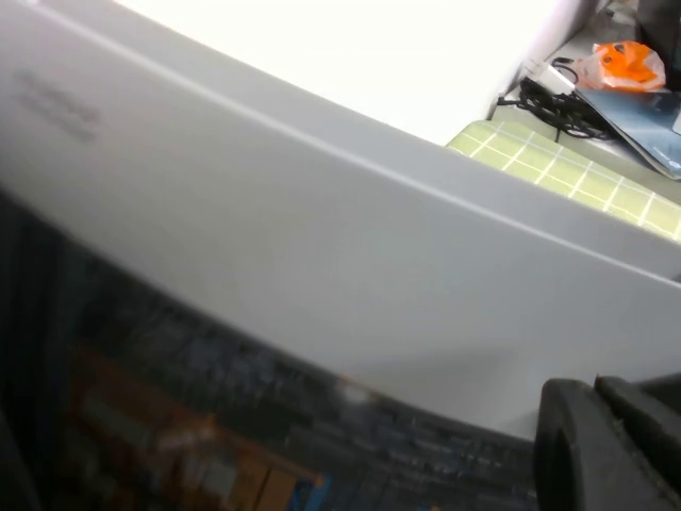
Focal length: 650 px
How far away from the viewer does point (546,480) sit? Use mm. 109
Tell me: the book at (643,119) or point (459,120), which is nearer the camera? point (459,120)
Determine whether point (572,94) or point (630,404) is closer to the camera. point (630,404)
